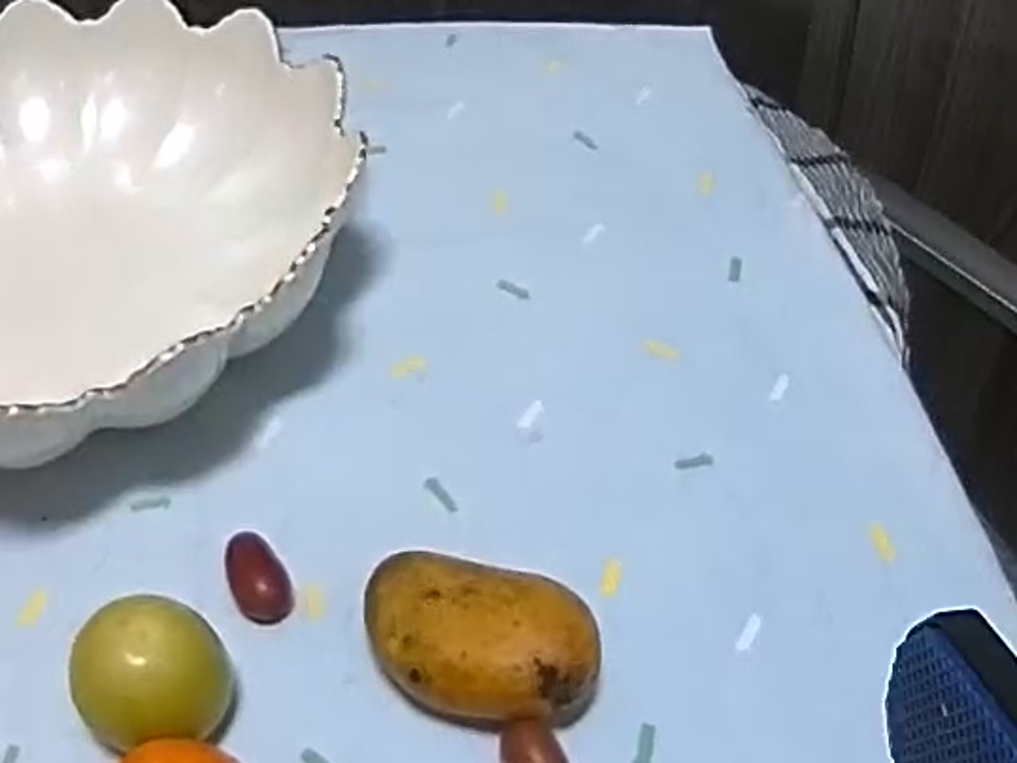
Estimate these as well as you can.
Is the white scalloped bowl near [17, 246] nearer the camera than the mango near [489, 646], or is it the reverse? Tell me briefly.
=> the mango
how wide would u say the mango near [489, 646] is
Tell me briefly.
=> About 4.6 cm across.
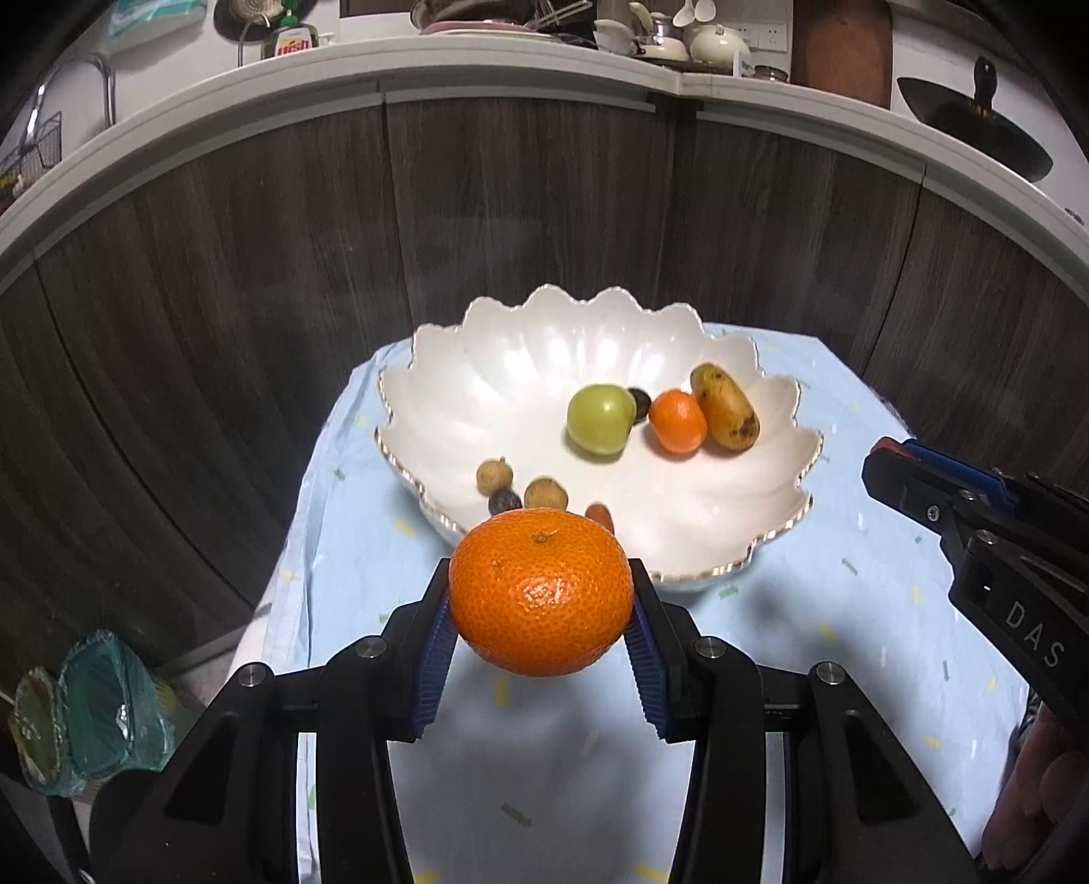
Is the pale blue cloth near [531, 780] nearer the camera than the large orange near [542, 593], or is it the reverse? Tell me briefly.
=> the large orange
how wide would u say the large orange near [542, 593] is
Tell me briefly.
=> About 4.4 cm across.
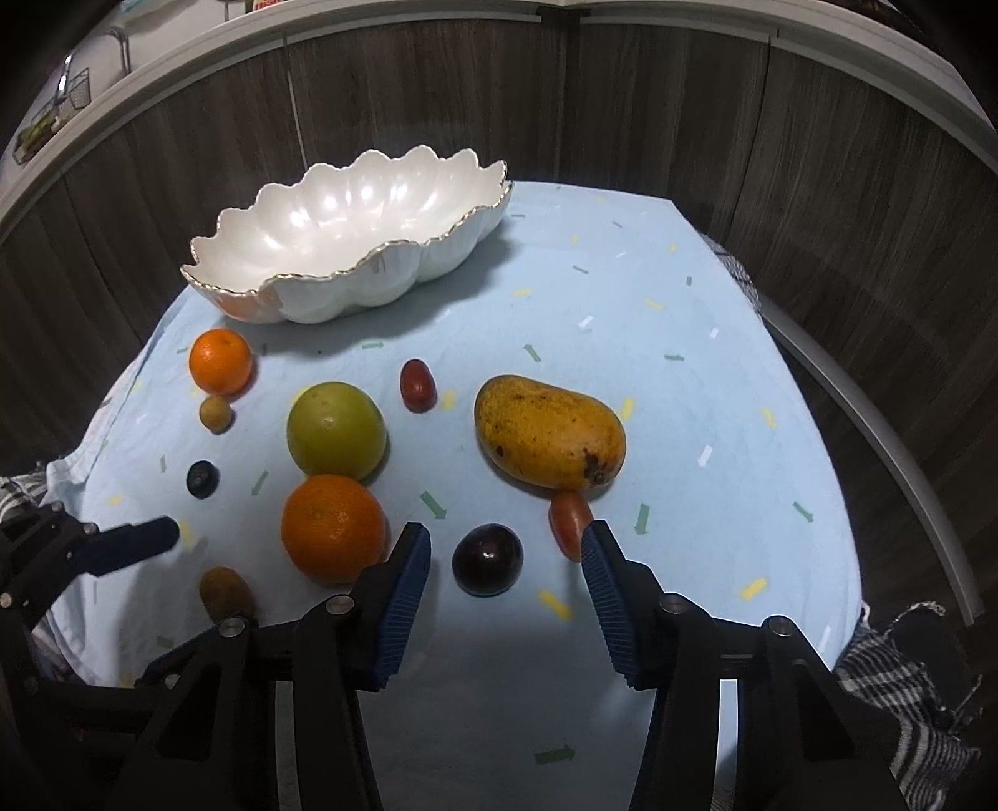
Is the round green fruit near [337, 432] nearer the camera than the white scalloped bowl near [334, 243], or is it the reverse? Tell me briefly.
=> the round green fruit
